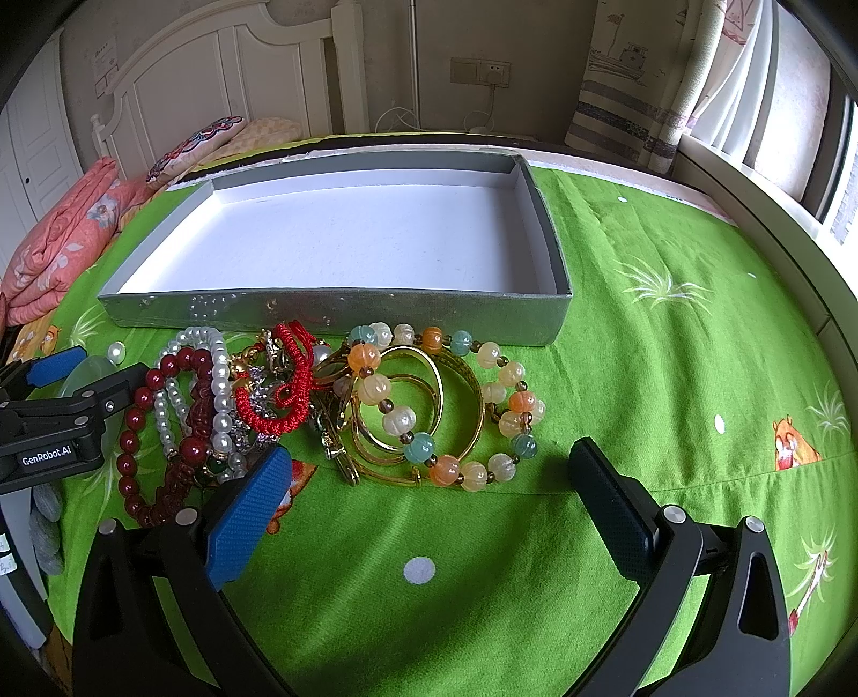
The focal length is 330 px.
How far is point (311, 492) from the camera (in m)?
0.106
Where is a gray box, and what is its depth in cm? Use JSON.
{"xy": [335, 243], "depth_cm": 19.4}
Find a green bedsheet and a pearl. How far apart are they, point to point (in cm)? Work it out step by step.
Green bedsheet: at (683, 349), depth ≈ 13.8 cm
Pearl: at (400, 420), depth ≈ 9.1 cm
Difference in the image plane ≈ 14.4 cm
Depth difference = 13.8 − 9.1 = 4.7 cm
Total distance = √(difference in the image plane² + depth difference²) = √(14.4² + 4.7²) = 15.1 cm
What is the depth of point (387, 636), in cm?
7.5
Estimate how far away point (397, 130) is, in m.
0.829
